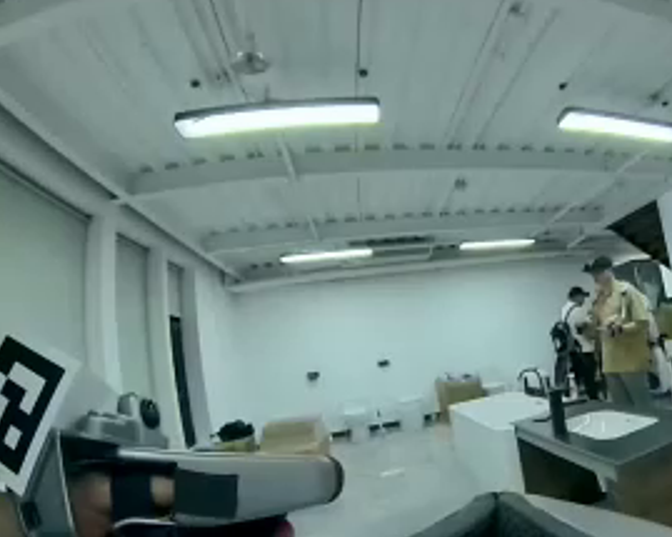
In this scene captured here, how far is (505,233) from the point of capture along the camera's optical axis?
15.951 feet

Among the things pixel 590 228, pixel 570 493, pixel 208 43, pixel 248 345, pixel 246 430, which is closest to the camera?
pixel 570 493

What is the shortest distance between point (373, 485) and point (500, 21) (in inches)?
145.21

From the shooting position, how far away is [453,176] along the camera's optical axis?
3748mm

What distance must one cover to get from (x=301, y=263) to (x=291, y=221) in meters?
1.24

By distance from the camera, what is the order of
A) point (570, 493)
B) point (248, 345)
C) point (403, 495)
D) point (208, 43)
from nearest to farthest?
point (570, 493) → point (208, 43) → point (403, 495) → point (248, 345)

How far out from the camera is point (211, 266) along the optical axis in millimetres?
5622

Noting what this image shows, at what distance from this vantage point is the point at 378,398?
17.838 ft

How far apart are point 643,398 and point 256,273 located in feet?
17.74

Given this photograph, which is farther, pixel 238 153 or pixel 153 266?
pixel 153 266

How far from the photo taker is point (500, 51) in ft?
6.73

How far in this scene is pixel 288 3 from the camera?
1857 mm

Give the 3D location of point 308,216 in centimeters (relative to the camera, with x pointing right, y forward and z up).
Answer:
(-32.8, 468.1, 60.8)

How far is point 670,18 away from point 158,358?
4.99 metres

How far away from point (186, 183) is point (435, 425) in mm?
4375

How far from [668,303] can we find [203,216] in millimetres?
5929

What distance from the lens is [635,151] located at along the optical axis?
116.49 inches

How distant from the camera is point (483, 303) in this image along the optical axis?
537.5 centimetres

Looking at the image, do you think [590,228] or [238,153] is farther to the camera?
[590,228]

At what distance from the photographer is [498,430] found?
6.903 ft

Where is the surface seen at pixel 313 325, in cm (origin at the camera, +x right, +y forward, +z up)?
(-34.8, 582.9, -83.8)

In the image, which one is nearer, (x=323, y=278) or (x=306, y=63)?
(x=306, y=63)

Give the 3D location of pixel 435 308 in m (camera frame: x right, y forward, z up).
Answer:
(1.442, 5.514, -0.586)
